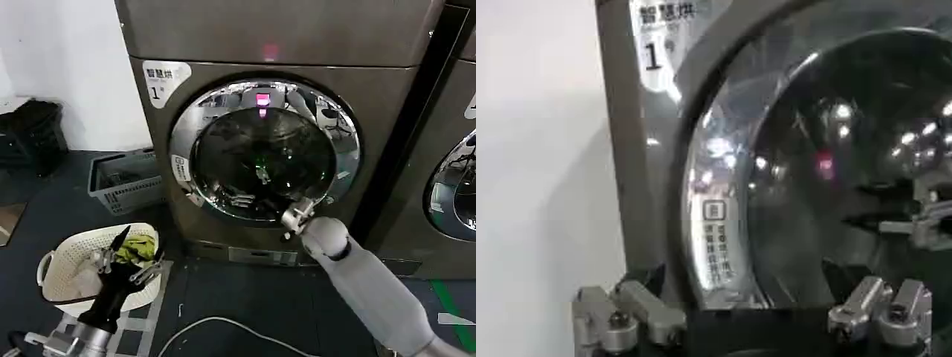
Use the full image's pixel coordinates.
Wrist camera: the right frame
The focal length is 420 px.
In this photo, of the surface at [892, 117] and the surface at [600, 266], the more distant one is the surface at [600, 266].
As far as I can tell, the surface at [768, 184] is 49 cm from the camera.
In the real scene, the surface at [746, 98] and the door at [741, 151] are separated by 6 cm, point to point.
The Euclidean distance from the surface at [600, 266] to the surface at [512, 168] measures 33 cm.
